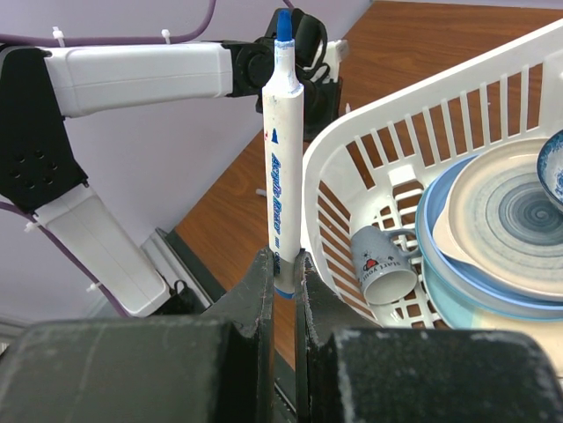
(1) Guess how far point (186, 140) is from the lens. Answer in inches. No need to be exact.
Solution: 28 inches, roughly.
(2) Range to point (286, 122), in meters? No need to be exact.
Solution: 0.10 meters or so.
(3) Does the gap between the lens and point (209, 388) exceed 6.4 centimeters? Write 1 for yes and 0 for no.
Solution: 0
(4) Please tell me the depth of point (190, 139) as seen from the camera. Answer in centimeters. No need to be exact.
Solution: That's 72 centimeters.
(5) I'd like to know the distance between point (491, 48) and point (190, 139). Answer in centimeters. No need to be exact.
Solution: I get 58 centimeters.
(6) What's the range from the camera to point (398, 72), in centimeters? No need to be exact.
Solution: Point (398, 72) sits about 65 centimeters away.
